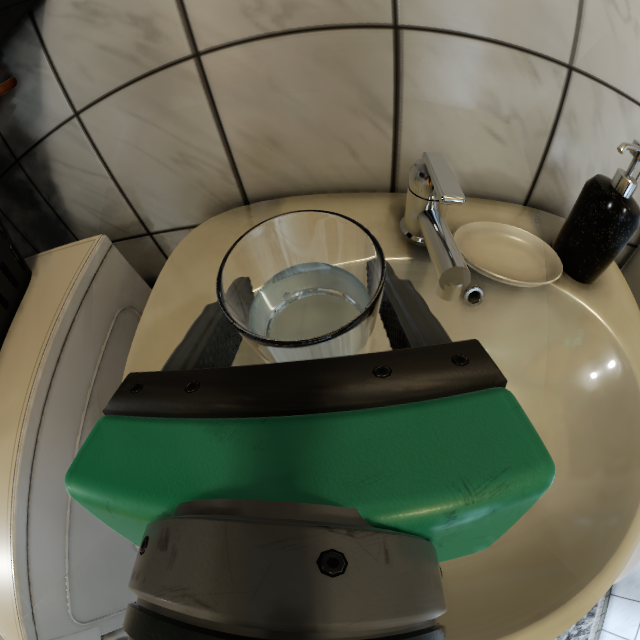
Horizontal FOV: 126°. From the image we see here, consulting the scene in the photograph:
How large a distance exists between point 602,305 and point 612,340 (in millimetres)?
43

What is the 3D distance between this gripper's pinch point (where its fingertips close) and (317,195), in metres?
0.22

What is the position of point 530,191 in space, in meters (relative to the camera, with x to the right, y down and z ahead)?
(0.290, -0.177, 0.299)

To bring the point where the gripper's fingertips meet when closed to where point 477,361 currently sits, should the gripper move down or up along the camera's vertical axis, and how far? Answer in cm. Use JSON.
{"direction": "down", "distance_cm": 3.3}

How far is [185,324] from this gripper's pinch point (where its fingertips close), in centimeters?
16.2

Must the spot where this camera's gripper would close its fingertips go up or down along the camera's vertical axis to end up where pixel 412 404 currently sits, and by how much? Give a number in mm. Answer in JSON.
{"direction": "down", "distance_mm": 40}

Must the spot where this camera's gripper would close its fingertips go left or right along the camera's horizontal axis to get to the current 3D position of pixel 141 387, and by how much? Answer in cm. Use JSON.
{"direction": "left", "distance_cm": 4.7}

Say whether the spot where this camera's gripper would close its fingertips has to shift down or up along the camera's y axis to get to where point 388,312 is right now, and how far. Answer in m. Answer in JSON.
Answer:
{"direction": "down", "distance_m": 0.019}

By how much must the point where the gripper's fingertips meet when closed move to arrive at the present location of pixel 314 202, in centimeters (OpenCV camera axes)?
(-0.1, -12.7, 16.3)

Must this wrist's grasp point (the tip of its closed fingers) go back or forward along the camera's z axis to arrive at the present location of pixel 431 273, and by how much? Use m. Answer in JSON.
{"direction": "forward", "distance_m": 0.107}

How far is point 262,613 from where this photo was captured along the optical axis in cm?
2.1

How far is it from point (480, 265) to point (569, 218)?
13.4 centimetres

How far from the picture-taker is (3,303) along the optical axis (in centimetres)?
26.8

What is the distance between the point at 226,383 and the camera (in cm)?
7.2

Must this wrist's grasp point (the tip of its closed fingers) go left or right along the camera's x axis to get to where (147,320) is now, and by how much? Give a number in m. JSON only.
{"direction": "left", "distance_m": 0.186}

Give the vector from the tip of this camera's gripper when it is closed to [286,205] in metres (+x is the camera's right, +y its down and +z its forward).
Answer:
(-0.037, -0.124, 0.166)

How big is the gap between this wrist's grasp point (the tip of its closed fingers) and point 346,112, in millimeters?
215

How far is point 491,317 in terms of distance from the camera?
30.4 centimetres

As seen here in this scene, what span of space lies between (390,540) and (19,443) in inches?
13.70

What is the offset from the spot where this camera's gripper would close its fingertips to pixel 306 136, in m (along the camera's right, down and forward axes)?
(-0.009, -0.187, 0.101)
